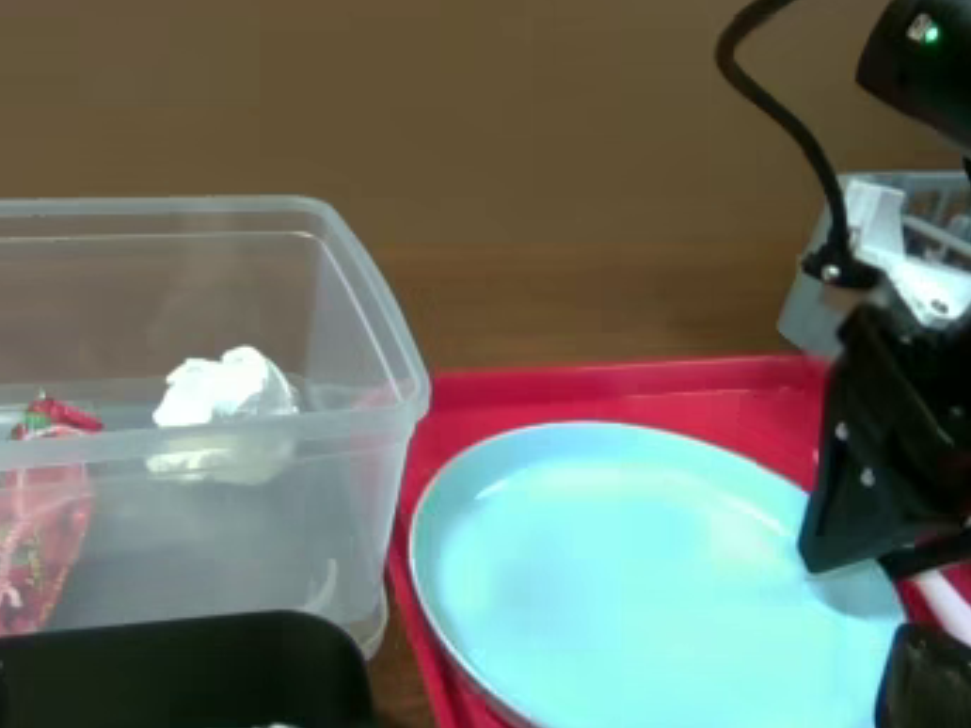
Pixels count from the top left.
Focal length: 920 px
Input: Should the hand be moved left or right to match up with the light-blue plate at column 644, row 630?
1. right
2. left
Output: 1. right
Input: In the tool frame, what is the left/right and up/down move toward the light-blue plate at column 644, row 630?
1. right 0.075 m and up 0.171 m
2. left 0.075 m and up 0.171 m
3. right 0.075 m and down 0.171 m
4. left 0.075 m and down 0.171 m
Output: 3. right 0.075 m and down 0.171 m
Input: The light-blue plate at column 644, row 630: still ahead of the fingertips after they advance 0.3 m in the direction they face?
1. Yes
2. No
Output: 2. No
